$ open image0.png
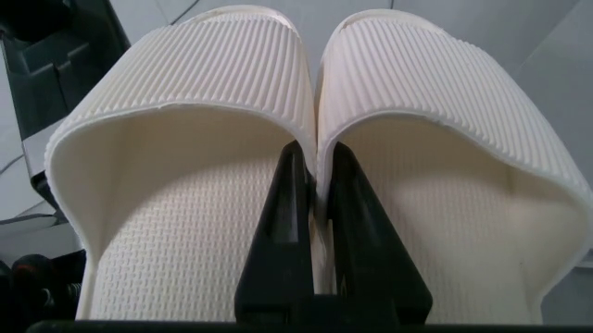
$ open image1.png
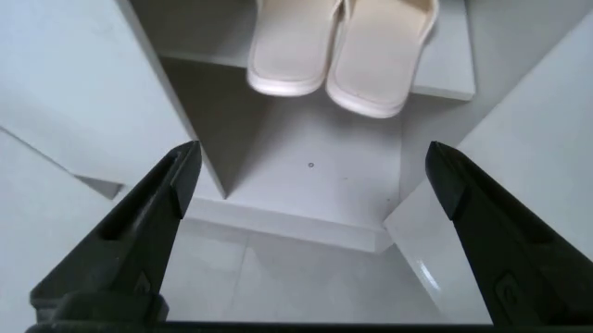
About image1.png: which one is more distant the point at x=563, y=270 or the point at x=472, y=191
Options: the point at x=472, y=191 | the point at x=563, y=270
the point at x=472, y=191

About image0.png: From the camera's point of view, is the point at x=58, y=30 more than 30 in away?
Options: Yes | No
No

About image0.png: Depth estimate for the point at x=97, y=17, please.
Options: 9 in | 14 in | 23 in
14 in

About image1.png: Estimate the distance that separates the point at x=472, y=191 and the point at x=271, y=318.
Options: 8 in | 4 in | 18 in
18 in

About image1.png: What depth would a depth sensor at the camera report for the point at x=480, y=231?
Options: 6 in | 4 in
4 in

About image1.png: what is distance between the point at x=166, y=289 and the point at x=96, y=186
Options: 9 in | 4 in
9 in

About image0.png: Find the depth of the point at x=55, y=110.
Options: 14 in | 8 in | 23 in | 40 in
14 in

